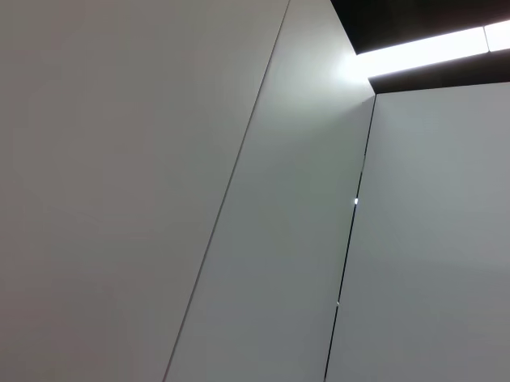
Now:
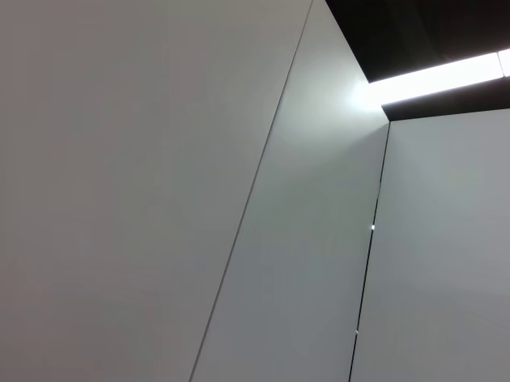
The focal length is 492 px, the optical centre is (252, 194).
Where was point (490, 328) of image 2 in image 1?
[467, 300]
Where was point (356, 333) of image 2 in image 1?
[337, 305]
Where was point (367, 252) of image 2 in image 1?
[350, 226]
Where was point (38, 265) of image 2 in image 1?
[16, 236]
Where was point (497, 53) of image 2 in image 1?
[483, 28]
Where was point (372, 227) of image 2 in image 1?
[355, 201]
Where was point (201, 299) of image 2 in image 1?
[184, 270]
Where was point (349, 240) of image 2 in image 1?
[332, 214]
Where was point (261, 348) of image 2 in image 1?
[244, 319]
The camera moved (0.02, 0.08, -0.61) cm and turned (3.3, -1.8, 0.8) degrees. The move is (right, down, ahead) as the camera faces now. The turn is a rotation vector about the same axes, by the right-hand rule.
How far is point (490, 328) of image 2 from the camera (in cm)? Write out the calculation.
In image 1: (467, 300)
Lens distortion: small
With the camera's turn undone = (467, 300) rotated by (-3.3, 1.8, -0.8) degrees = (491, 329)
Parallax in x = 491 − 490 = 1 px, too small to triangulate
Estimated depth ≈ 81.9 cm
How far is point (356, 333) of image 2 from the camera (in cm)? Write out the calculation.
In image 1: (337, 305)
Lens distortion: small
With the camera's turn undone = (337, 305) rotated by (-3.3, 1.8, -0.8) degrees = (356, 335)
Parallax in y = 335 − 333 = 2 px, too small to triangulate
Estimated depth ≈ 95.2 cm
